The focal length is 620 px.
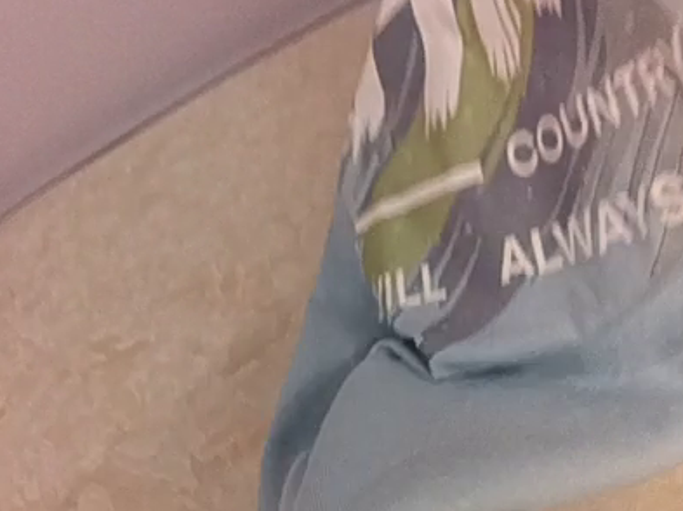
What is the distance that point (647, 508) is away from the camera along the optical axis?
0.270m

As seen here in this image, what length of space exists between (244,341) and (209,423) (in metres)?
0.058

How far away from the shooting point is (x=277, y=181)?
1.532ft

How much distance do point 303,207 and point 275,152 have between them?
0.071 m

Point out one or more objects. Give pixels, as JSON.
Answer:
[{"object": "clothing", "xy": [550, 364]}]

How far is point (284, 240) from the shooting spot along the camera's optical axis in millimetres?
430

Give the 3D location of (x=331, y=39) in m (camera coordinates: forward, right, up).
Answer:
(0.579, -0.008, 0.212)

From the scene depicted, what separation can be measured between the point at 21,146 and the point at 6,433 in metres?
0.276

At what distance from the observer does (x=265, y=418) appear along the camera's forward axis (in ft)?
1.139

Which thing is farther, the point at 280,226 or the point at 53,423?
the point at 280,226

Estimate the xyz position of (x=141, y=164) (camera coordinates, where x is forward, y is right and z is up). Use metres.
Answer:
(0.519, -0.176, 0.081)

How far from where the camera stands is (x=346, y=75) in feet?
1.753

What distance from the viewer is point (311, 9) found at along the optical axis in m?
0.611

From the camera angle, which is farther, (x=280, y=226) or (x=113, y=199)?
(x=113, y=199)

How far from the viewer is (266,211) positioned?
45.0 cm

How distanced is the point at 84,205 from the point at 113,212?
38 mm

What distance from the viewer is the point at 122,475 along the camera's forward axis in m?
0.339

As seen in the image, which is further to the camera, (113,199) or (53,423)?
(113,199)
